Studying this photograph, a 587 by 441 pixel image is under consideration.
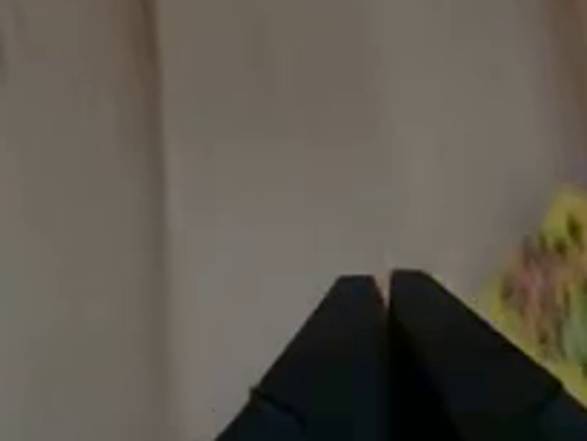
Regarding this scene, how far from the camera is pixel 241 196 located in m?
0.167

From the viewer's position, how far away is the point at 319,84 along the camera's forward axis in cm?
17.1

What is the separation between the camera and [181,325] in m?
0.163

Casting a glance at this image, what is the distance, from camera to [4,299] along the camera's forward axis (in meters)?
0.167

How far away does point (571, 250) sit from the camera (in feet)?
0.490

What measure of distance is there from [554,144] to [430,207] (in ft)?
0.080

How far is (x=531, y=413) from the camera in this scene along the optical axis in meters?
0.072

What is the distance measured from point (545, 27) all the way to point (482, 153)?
1.06 inches

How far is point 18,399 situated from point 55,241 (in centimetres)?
2.8

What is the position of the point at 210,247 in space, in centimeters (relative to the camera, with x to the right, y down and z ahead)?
(-1.5, 0.5, 16.6)

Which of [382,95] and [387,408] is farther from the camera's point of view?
[382,95]

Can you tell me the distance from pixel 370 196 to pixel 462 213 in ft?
0.053

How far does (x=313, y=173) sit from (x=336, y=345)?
84mm

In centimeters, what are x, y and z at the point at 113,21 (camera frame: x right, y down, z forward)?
(-3.5, -3.9, 17.8)

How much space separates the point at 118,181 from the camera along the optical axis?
0.170 m

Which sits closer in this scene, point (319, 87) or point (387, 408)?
point (387, 408)

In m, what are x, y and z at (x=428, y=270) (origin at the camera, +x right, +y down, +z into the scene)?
(0.023, 0.008, 0.161)

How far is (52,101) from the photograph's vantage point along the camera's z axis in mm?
175

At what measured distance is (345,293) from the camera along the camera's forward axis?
0.101m
